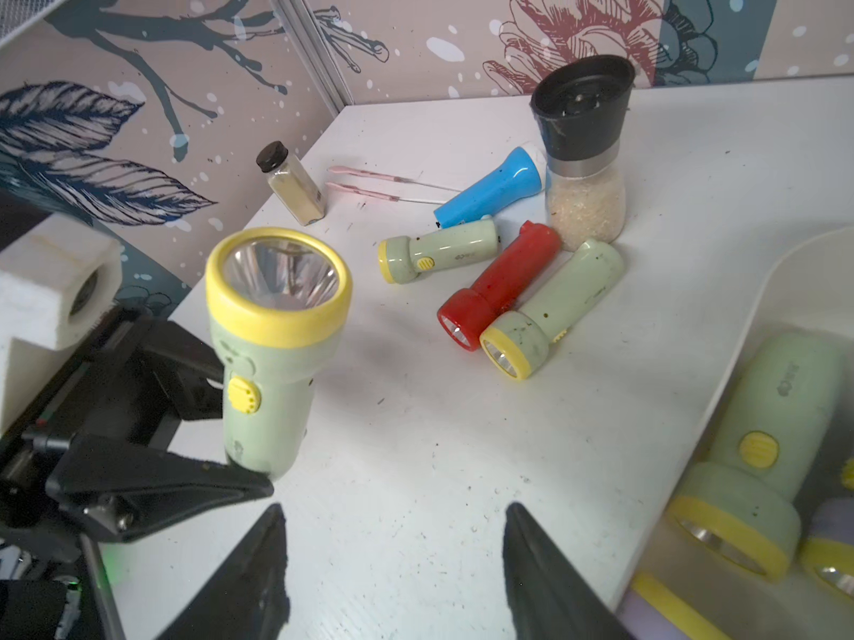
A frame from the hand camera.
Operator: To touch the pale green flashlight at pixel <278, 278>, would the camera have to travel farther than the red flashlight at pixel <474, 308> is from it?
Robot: no
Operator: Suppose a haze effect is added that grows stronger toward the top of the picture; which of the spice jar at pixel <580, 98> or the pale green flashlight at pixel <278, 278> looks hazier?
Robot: the spice jar
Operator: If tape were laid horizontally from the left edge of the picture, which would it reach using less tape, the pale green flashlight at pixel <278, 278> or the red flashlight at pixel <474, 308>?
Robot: the pale green flashlight
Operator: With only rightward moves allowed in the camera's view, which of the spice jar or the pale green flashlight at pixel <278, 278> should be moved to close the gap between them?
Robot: the pale green flashlight
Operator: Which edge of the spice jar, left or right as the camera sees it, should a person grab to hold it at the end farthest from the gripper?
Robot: right
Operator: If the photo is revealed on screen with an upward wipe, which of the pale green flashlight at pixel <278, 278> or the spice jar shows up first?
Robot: the pale green flashlight
